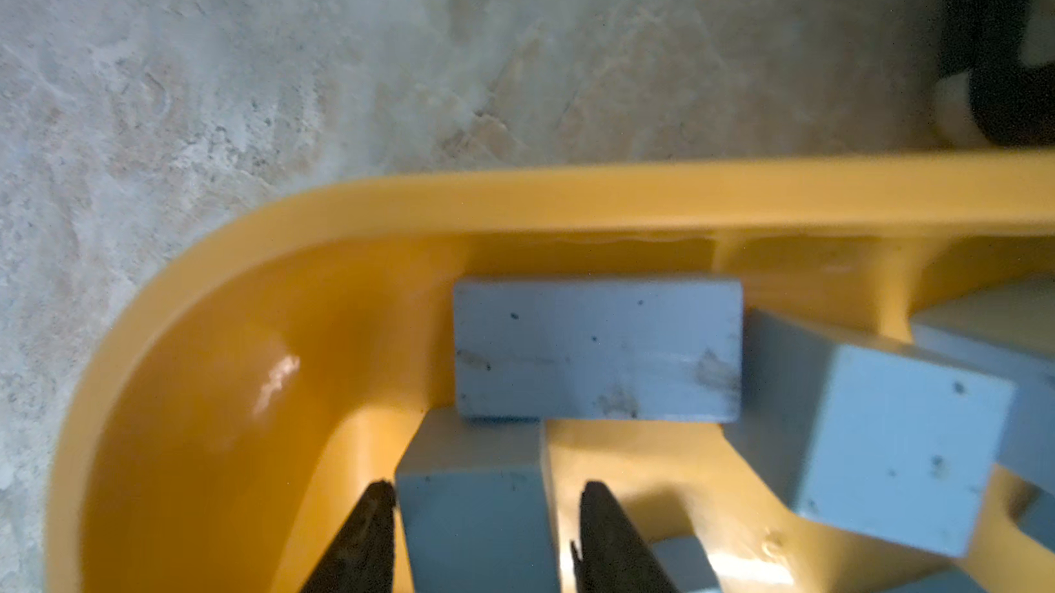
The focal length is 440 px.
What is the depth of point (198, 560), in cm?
7.5
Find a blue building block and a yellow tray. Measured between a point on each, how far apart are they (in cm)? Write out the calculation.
Blue building block: pixel (624, 349), depth ≈ 9.2 cm
Yellow tray: pixel (270, 368), depth ≈ 8.3 cm
Difference across the image ≈ 7.0 cm
Depth difference = 9.2 − 8.3 = 0.9 cm
Distance = √(difference across the image² + depth difference²) = √(7.0² + 0.9²) = 7.1 cm
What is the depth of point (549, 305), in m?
0.09
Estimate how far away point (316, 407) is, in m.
0.10
